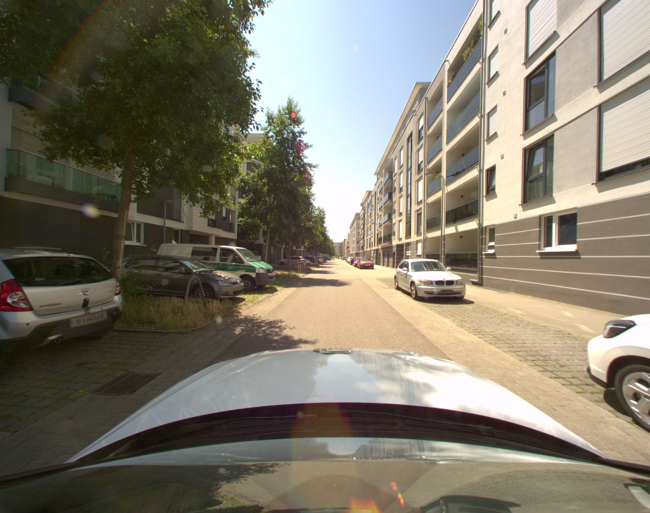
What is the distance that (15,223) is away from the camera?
7958 mm

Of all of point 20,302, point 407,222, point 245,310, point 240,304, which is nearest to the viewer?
point 20,302

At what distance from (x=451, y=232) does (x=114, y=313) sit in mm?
16773

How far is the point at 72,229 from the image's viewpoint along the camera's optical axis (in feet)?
32.1

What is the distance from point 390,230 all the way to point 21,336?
36.1 metres

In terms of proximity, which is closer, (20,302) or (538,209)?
(20,302)

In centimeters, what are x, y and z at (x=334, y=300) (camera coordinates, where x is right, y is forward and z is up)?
(17, 857, -157)

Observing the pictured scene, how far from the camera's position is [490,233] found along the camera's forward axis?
480 inches

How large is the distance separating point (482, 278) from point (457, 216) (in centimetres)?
586

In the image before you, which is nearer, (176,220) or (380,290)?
(380,290)

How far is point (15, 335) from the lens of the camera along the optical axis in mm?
2933

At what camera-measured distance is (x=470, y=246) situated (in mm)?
16695

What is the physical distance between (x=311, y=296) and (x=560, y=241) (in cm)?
894

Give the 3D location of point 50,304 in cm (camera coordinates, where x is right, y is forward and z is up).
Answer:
(-370, 322, -65)

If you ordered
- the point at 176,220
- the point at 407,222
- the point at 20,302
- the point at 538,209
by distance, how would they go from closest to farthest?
the point at 20,302
the point at 538,209
the point at 176,220
the point at 407,222

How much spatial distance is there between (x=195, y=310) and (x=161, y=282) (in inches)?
105

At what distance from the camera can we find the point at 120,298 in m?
4.21

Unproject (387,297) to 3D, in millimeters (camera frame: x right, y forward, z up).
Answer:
(2133, 9007, -1545)

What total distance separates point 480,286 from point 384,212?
25261 mm

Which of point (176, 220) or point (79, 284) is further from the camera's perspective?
point (176, 220)

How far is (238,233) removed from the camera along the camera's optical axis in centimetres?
2826

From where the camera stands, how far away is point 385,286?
12510 millimetres

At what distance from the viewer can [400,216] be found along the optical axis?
28.6 metres
